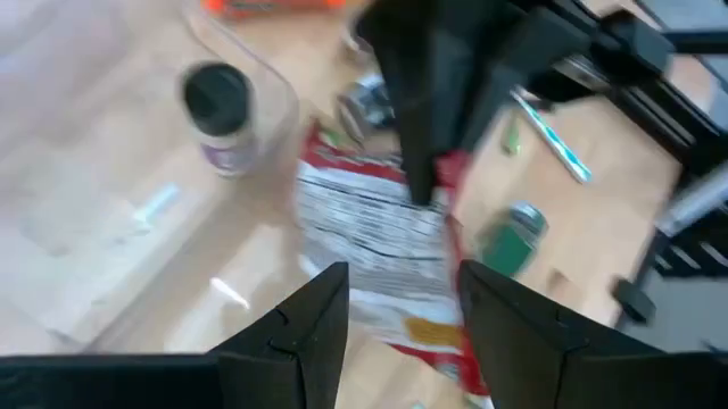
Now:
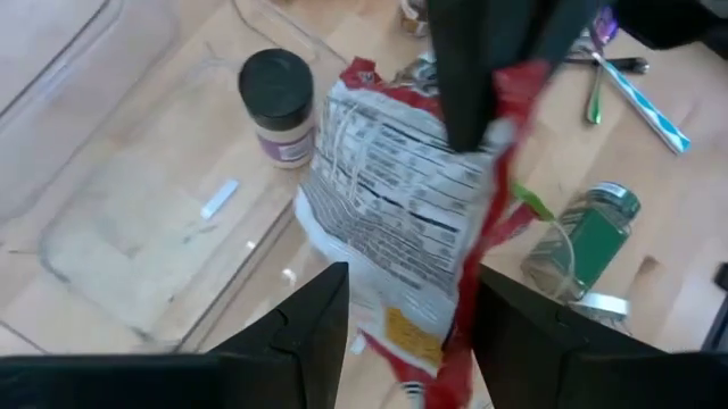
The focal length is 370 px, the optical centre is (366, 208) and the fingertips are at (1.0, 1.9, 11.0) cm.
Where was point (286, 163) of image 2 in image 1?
[226, 170]
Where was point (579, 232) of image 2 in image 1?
[496, 246]
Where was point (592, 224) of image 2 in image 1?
[506, 239]
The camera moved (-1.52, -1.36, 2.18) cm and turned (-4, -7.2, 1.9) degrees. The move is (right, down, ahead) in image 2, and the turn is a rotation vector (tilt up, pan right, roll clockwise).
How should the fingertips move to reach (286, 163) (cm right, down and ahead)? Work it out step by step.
Match in image 1: (226, 170)
Lens distortion: small, but the point shifts too little to triangulate reliably
Depth ≈ 29.5 cm
Right of the camera = (x − centre x) × depth ÷ focal length = (286 − 366) × 29.5 ÷ 370 = -6.4 cm
Down from the camera = (y − centre y) × depth ÷ focal length = (163 − 208) × 29.5 ÷ 370 = -3.6 cm
From the fingertips = (right, down, depth) − fingertips = (-6.4, -3.6, 29.5) − (1.0, 1.9, 11.0) = (-7.4, -5.5, 18.5) cm
Would the fingertips close on that exact spot? no
